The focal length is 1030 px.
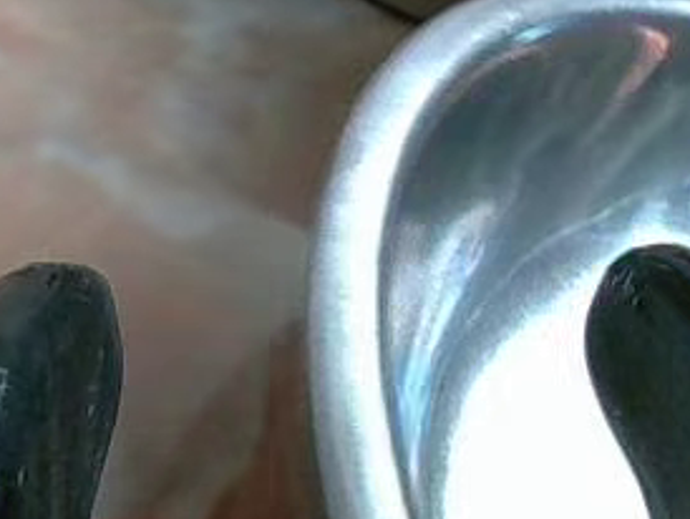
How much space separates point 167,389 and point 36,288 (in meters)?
0.056

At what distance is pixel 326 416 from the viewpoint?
9.3cm

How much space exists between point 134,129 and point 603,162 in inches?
2.94

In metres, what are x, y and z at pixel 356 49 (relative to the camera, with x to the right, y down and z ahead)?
(0.002, -0.041, 0.198)

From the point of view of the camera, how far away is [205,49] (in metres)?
0.182

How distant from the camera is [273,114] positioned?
17.8 cm

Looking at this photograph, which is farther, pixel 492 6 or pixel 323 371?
pixel 492 6

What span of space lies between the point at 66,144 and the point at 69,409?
0.086 metres

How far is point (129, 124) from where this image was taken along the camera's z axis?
0.165 m

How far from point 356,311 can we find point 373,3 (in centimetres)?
12.5

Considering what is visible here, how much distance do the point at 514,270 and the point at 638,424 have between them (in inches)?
2.58

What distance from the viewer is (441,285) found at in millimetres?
152

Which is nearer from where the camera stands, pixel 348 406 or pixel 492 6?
pixel 348 406

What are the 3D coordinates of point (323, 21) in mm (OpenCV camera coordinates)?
(-4, -47, 200)

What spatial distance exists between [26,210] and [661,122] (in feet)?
0.323

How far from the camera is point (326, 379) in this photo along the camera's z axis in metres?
0.095

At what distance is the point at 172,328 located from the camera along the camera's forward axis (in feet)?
0.478

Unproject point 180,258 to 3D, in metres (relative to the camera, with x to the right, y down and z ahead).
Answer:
(-0.025, 0.000, 0.153)

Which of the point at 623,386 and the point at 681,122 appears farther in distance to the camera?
the point at 681,122

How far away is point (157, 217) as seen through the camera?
0.511 feet

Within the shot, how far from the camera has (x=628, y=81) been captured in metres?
0.156
